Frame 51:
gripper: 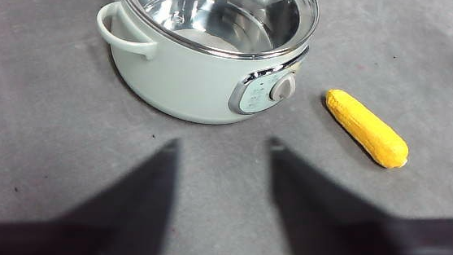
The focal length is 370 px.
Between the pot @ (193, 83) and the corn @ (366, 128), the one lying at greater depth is the corn.
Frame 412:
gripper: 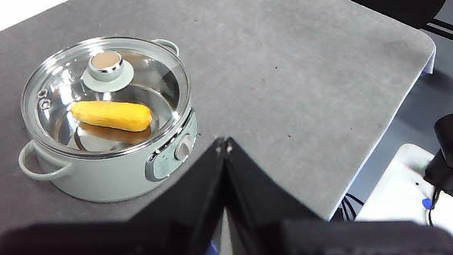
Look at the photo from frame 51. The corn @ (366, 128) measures 0.044 m across.
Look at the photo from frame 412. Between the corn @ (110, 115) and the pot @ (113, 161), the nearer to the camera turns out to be the pot.
